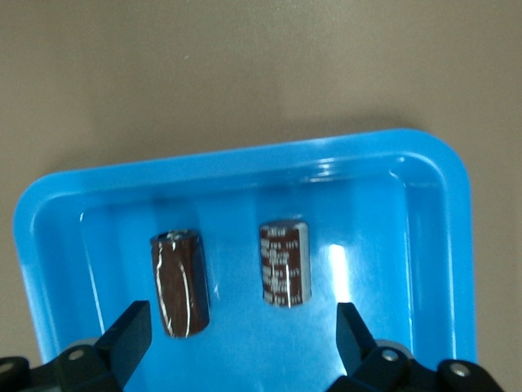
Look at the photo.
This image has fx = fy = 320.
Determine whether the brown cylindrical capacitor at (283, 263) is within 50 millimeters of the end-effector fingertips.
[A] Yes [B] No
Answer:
A
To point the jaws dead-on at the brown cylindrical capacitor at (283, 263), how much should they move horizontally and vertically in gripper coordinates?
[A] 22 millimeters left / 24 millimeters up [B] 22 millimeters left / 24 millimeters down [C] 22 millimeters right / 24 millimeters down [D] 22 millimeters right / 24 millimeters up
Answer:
D
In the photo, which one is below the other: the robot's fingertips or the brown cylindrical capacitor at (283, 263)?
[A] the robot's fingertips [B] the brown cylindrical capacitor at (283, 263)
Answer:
A
